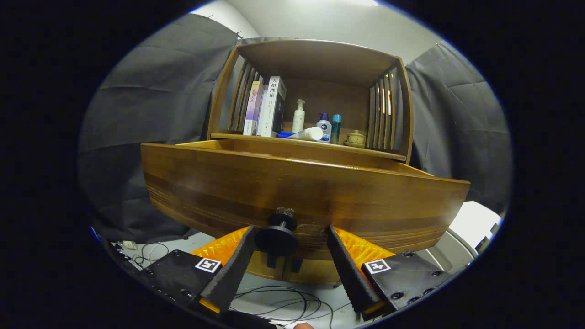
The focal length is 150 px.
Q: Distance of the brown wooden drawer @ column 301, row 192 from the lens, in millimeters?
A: 125
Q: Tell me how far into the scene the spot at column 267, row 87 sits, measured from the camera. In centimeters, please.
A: 48.1
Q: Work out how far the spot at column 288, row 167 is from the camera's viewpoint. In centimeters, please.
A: 12.0
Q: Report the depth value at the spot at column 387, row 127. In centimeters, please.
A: 43.3
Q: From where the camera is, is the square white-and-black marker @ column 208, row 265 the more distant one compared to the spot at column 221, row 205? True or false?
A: False
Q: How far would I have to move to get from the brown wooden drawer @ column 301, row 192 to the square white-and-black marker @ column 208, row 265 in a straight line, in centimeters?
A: 9.7
